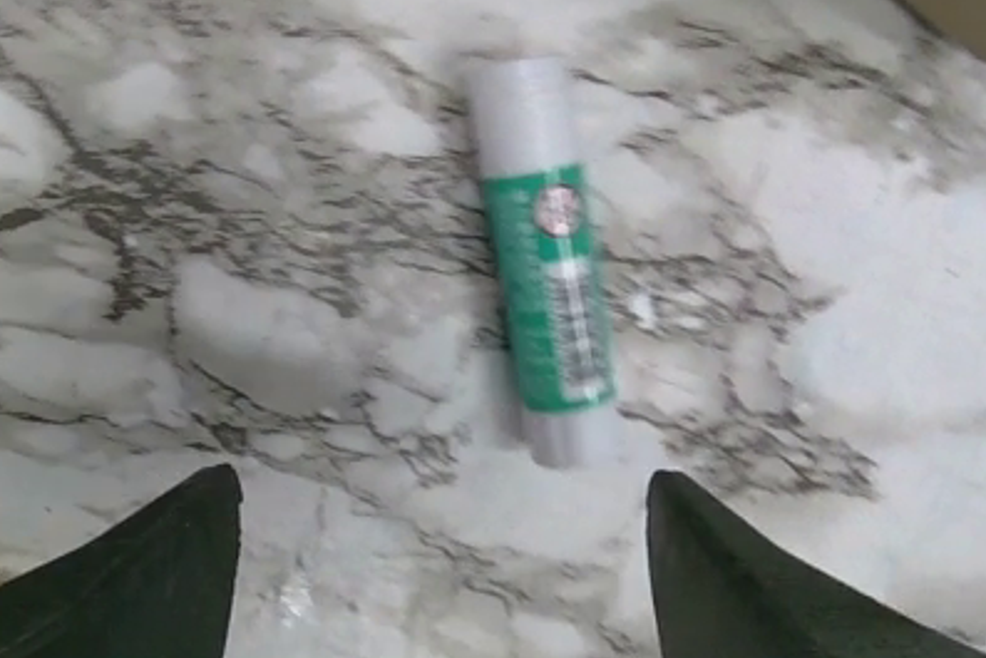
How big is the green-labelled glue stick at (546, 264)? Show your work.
Physical span ≈ 8.1 cm
Edge pixels: (512, 60), (581, 466)
Apparent span = √((581 − 512)² + (466 − 60)²) = 412 px
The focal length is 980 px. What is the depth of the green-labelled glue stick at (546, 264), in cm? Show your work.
Distance from the camera = focal length × physical span ÷ apparent span = 980 × 8.1 ÷ 412 = 19.3 cm
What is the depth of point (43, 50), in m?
0.16
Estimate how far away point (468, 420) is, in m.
0.21
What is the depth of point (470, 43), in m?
0.19
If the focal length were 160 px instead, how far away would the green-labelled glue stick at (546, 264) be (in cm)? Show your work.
Distance from the camera = focal length × physical span ÷ apparent span = 160 × 8.1 ÷ 412 = 3.1 cm
